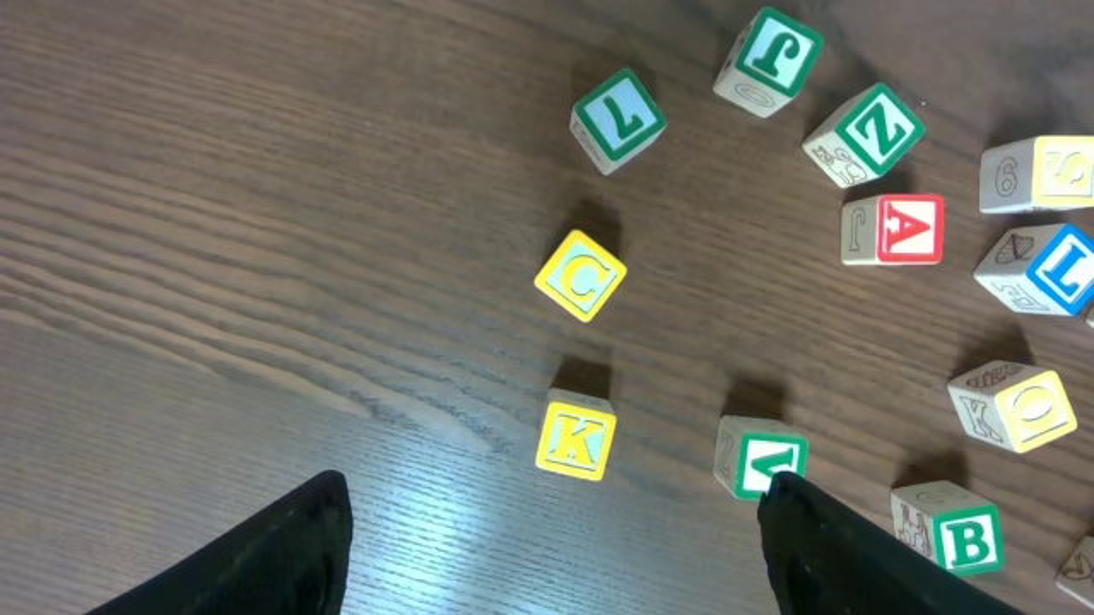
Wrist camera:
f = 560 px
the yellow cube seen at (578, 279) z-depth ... 238 mm
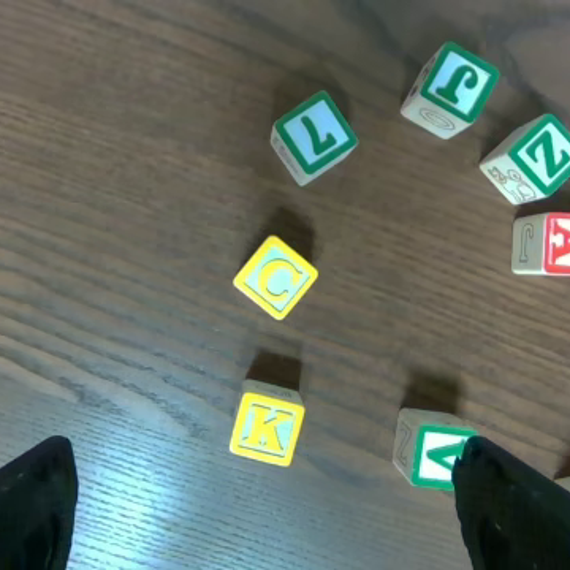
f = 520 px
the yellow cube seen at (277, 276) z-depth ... 241 mm
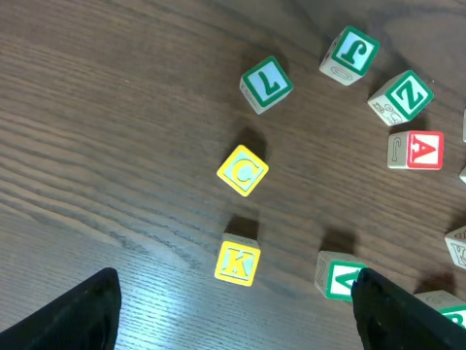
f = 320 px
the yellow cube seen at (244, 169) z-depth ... 241 mm
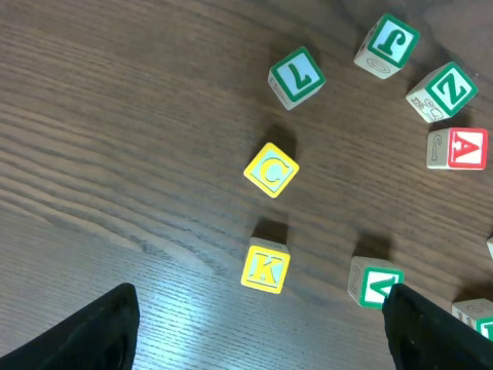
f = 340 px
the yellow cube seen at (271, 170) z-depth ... 238 mm
